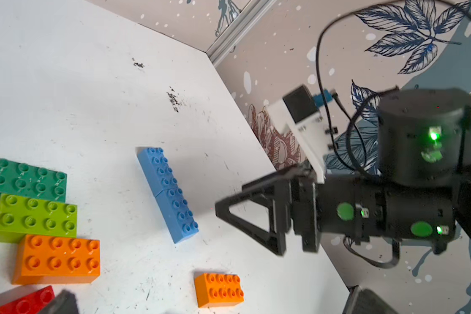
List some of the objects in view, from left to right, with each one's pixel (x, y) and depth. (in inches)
1. orange toy brick: [41, 259]; 9.0 in
2. blue toy brick: [159, 175]; 15.2 in
3. blue toy brick: [181, 225]; 14.4 in
4. orange toy brick: [213, 290]; 13.3 in

